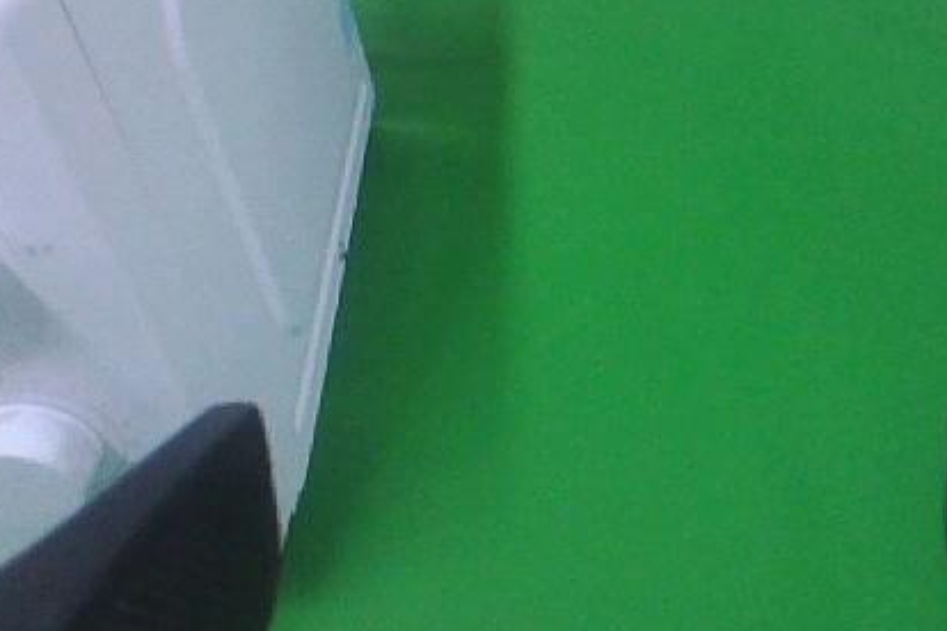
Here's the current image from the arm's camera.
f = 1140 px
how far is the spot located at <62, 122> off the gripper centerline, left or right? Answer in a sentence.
Centering the tool tip on the spot located at <62, 122> calls for a sideways translation of 12.1 cm left.

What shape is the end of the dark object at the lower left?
It tapers to a blunt, wedge-like tip.

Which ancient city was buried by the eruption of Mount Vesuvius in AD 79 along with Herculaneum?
Pompeii was buried by that eruption.

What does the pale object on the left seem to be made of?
It looks like it is made of smooth, hard plastic or painted metal.

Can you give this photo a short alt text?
Pale ridged object beside a plain green surface

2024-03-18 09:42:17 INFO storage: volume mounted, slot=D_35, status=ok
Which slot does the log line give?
D_35

